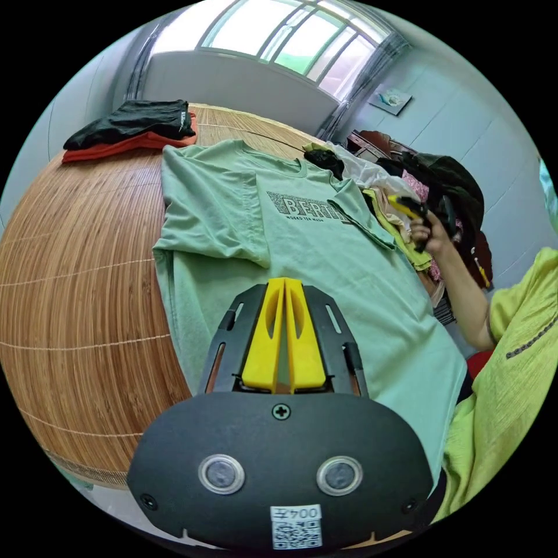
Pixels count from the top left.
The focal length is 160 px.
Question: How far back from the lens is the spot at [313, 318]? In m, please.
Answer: Somewhere near 0.089 m.

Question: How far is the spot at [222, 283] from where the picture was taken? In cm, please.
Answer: Estimated at 13.4 cm.

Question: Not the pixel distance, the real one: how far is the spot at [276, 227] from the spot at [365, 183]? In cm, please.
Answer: Roughly 44.9 cm.

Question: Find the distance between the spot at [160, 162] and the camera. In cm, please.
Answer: Its depth is about 18.3 cm.

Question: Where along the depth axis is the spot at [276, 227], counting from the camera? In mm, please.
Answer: It's about 201 mm away.

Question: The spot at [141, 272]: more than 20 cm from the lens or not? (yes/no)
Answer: no

